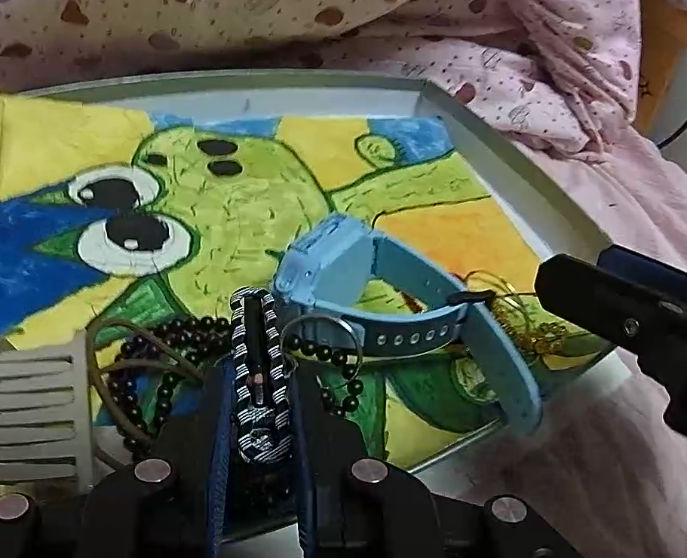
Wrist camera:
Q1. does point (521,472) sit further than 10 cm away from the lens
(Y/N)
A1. Y

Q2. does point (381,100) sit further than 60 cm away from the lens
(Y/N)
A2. N

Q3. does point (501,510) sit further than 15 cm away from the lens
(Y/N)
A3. N

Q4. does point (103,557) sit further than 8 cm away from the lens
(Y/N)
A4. N

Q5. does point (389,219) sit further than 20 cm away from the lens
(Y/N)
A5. Y

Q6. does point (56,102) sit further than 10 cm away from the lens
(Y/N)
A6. Y

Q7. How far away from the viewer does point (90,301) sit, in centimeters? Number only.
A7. 17.2

